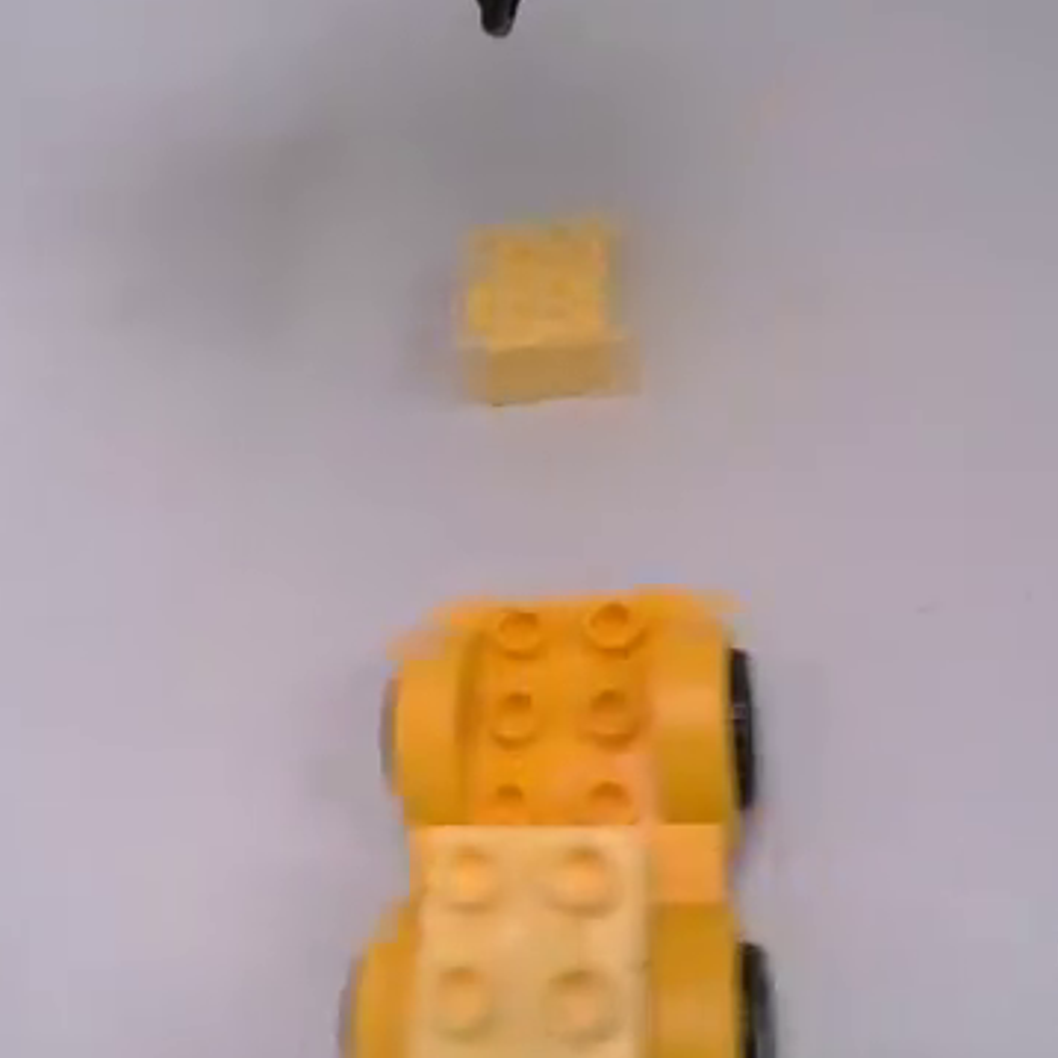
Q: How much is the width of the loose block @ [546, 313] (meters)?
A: roughly 0.035 m
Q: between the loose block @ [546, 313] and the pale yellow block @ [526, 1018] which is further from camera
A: the loose block
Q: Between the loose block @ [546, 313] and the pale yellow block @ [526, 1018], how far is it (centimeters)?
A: roughly 14.4 cm
